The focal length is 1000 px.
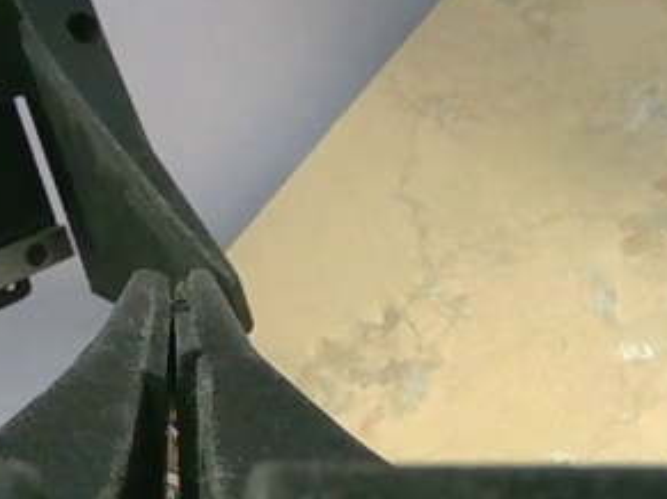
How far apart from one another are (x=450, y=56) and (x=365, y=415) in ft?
0.883

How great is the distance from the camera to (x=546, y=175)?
0.624m

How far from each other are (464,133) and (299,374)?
0.196m

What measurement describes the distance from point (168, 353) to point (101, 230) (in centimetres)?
10.7

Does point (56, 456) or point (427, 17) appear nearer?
point (56, 456)

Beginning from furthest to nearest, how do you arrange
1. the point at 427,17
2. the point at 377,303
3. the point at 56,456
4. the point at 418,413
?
the point at 427,17 > the point at 377,303 > the point at 418,413 > the point at 56,456

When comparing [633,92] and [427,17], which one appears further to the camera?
[427,17]

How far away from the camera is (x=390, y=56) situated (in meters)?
0.816

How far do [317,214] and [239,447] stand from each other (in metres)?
0.663

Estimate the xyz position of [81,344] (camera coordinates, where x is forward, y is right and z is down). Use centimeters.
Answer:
(84.1, -21.8, 8.2)

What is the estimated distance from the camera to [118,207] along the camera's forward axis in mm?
201

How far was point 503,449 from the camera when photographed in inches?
21.96

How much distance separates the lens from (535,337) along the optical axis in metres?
0.578

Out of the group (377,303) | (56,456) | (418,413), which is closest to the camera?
(56,456)

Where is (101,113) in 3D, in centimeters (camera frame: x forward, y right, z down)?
(20.3, -4.9, -2.9)

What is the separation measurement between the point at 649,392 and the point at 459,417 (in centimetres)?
10.8

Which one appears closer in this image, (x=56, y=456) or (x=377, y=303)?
(x=56, y=456)

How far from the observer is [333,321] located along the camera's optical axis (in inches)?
26.94

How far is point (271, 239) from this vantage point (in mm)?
767

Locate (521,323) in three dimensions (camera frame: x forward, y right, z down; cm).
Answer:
(58.7, 10.3, 4.1)

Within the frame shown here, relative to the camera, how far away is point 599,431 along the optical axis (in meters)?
0.528

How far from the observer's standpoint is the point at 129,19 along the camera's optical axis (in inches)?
27.73

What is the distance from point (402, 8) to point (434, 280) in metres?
0.264
